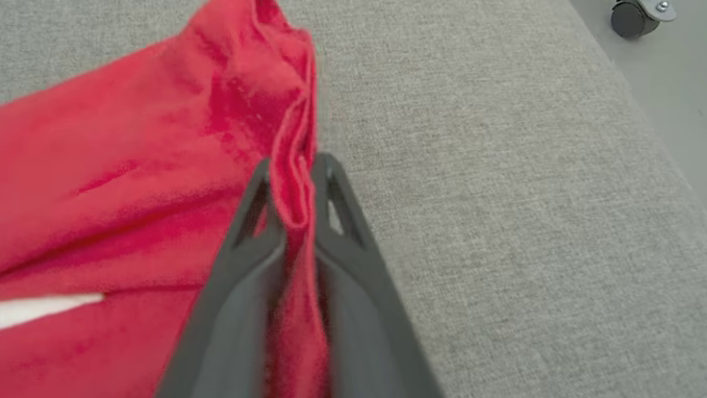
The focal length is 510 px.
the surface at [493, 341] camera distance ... 17.9 cm.
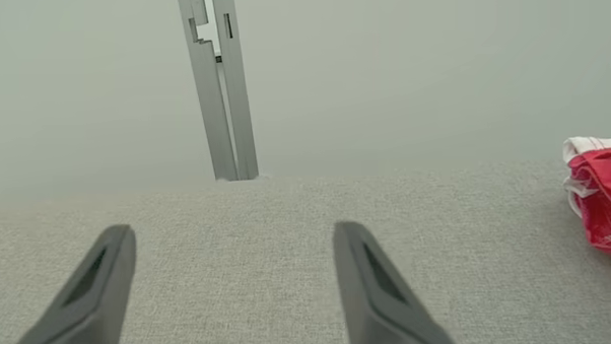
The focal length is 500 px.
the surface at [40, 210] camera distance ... 50.0 cm.
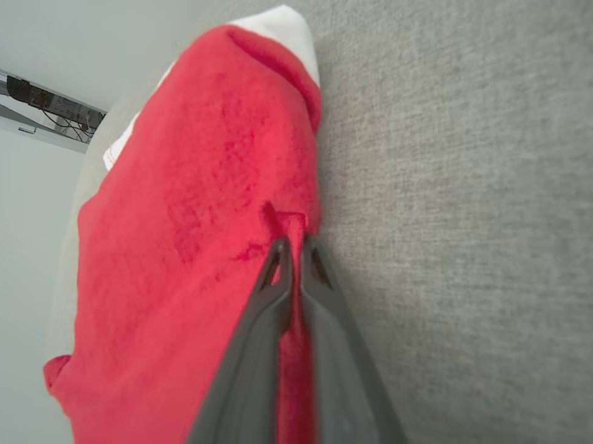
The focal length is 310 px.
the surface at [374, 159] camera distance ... 10.2 cm.
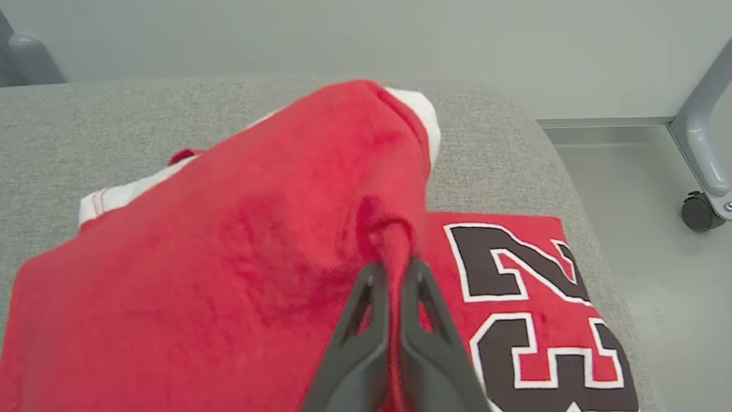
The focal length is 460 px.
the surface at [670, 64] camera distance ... 70.3 cm.
